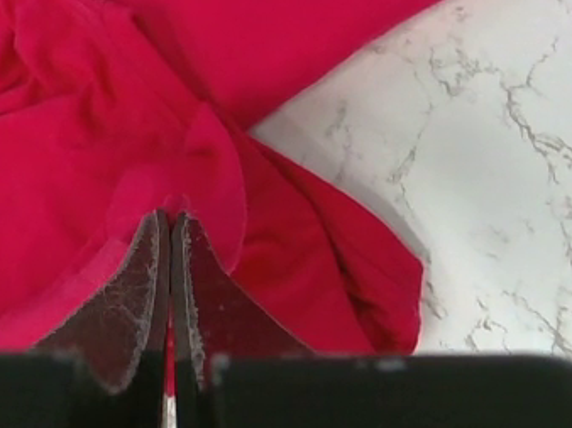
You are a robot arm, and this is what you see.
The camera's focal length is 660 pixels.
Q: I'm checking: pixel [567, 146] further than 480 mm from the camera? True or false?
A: false
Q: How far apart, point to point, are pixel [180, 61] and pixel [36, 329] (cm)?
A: 14.0 cm
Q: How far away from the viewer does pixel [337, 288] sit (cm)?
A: 27.1 cm
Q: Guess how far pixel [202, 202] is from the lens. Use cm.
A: 27.3 cm
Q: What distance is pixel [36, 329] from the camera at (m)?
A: 0.298 m
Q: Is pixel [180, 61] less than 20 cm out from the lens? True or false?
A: false
